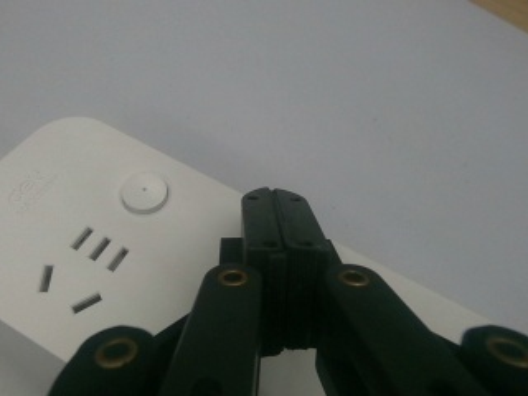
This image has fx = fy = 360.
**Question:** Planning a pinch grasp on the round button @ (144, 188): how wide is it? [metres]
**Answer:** Approximately 0.014 metres.

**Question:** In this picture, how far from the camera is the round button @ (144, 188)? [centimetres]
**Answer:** I'd estimate 11.3 centimetres.

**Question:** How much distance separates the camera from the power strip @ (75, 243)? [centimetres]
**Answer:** About 10.3 centimetres from the camera.

